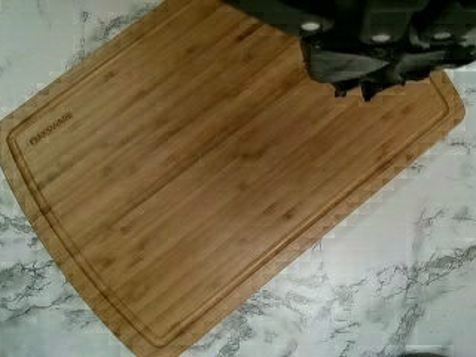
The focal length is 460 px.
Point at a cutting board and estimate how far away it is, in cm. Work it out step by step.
Position in the image: (200, 179)
Edges: (130, 25), (310, 243)
Size in pixels = sqrt((310 - 130)^2 + (243 - 25)^2) = 283 px
Physical size ≈ 29.3 cm
Depth = focal length * physical size / size in pixels = 460 * 29.3 / 283 = 47.6 cm
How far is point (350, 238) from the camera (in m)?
0.458
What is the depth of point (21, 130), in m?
0.465
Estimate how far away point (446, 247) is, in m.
0.458
